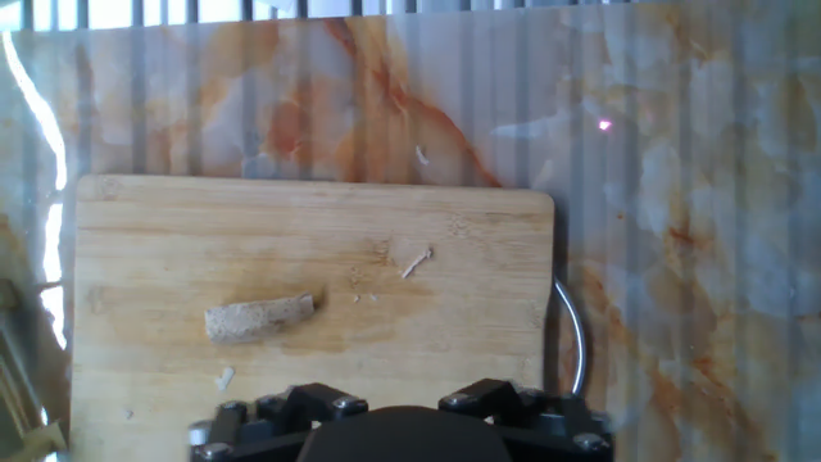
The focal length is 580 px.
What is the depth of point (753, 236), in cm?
42.8
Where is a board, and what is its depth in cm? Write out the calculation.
Position in the image: (195, 244)
Opposite edges: (75, 317), (541, 328)
Size in pixels = sqrt((541 - 75)^2 + (328 - 317)^2) = 466 px
Physical size ≈ 32.9 cm
Depth = focal length * physical size / size in pixels = 580 * 32.9 / 466 = 40.9 cm
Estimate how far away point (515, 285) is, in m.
0.412
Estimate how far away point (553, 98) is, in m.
0.428
